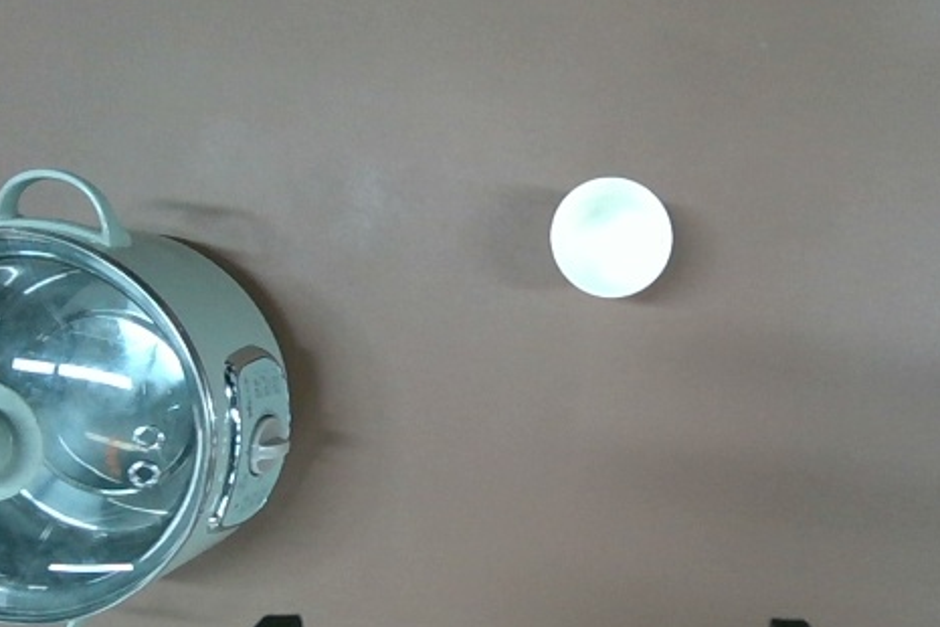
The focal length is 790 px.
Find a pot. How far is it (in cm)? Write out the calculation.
Location: (114, 397)
Opposite edges: (111, 207), (111, 605)
Span in the image = 605 - 207 = 398 px
Actual span ≈ 24.6 cm
Depth = focal length × actual span / span in the image = 790 × 24.6 / 398 = 48.8 cm
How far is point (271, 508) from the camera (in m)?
0.61
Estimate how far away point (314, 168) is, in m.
0.58
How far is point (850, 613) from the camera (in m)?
0.62
